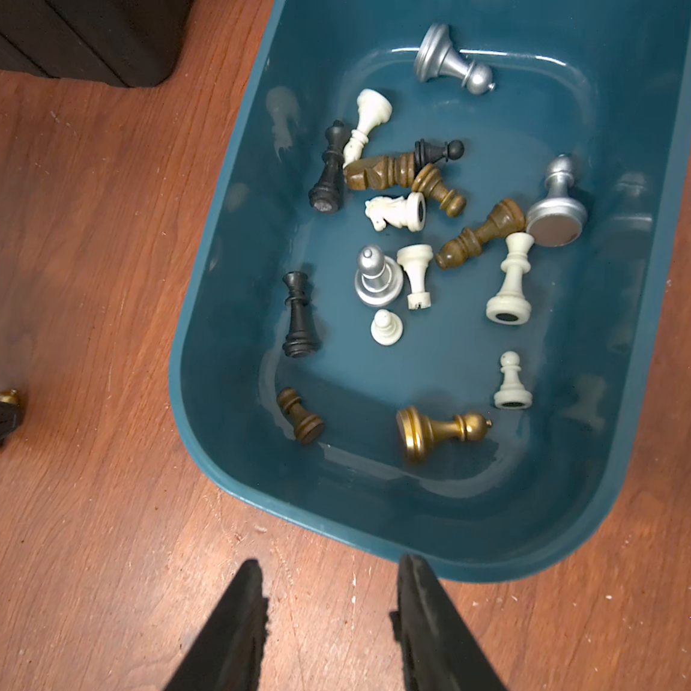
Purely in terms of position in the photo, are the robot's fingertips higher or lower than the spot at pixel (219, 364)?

Lower.

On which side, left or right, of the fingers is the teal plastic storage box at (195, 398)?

Left.

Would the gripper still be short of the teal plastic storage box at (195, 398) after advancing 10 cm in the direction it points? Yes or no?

No.

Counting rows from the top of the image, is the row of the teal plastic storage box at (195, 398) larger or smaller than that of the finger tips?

Smaller.

